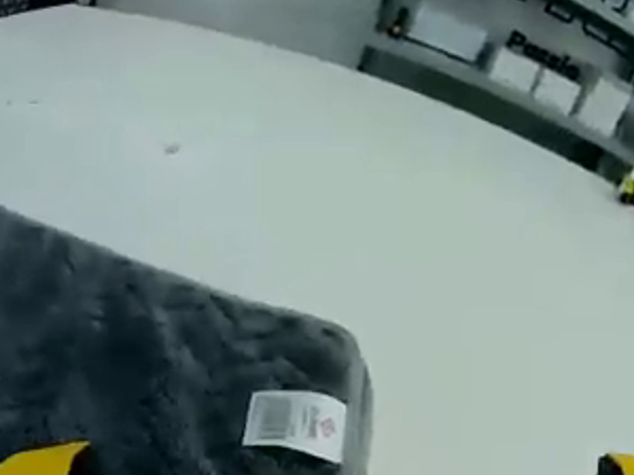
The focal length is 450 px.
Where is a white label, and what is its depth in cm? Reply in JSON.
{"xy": [297, 423], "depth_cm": 19.3}
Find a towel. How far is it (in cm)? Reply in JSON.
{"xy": [37, 361], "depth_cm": 18.3}
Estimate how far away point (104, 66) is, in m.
0.553
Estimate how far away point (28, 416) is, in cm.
16.0
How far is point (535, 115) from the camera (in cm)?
227.7
